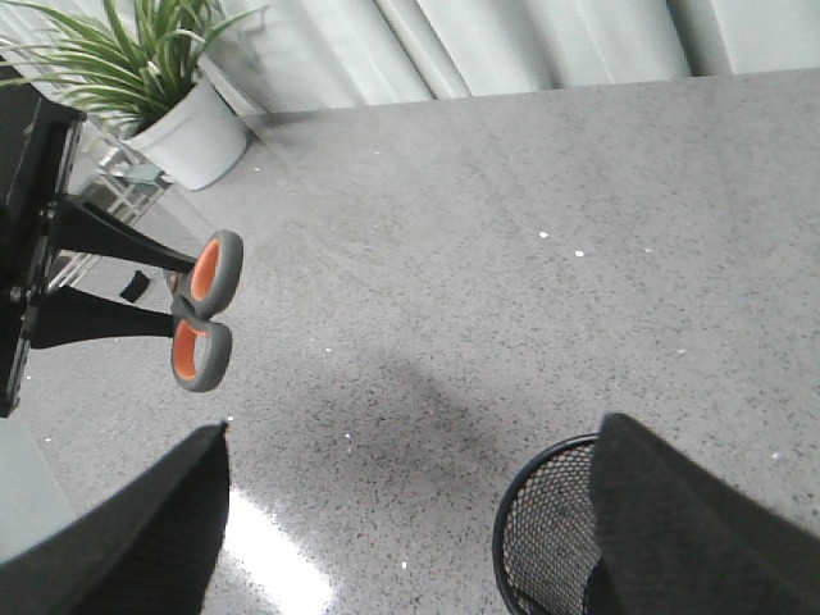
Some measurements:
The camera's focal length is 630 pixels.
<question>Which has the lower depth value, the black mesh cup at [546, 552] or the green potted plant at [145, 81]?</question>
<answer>The black mesh cup.</answer>
